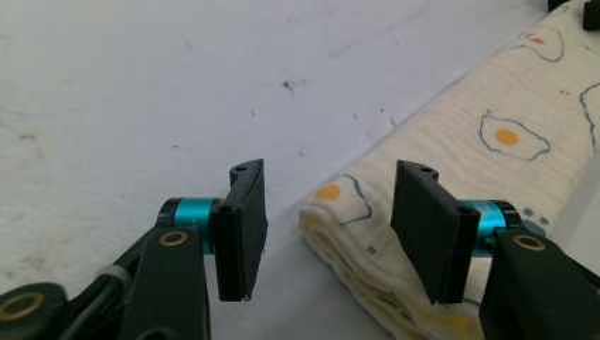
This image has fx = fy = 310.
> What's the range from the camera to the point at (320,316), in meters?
Depth: 0.107 meters.
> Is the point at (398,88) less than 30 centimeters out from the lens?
Yes
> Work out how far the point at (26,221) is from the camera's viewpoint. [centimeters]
Close to 10.7 centimeters.
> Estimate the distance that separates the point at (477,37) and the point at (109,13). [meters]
Straight line: 0.240 meters.
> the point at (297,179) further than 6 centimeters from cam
Yes
